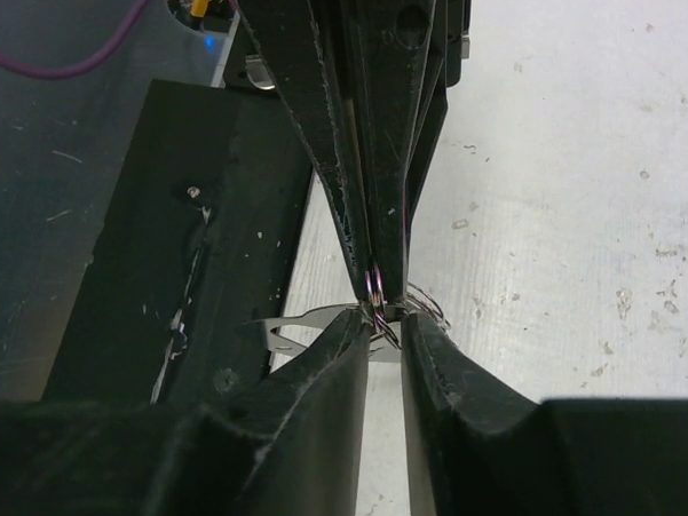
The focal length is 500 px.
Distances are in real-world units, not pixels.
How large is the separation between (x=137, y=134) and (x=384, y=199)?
30.2 cm

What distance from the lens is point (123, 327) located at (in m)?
0.339

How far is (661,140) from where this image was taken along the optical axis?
35.5 centimetres

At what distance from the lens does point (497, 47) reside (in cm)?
38.9

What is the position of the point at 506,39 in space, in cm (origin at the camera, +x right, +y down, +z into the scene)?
(13.2, -17.7, 39.1)

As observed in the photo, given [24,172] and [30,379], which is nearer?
[30,379]

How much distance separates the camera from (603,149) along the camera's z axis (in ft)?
1.166

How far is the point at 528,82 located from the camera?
14.85 inches

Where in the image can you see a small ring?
(374,290)

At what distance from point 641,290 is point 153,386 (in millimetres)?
329

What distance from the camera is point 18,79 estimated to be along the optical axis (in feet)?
1.328

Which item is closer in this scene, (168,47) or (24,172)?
(24,172)

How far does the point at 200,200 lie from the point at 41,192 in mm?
114

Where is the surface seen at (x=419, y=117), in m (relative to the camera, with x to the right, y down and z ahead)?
(0.023, -0.043, 0.151)

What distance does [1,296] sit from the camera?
352 millimetres

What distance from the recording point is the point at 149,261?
1.153ft

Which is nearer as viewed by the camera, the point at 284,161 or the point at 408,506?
the point at 408,506

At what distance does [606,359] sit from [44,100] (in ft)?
1.468
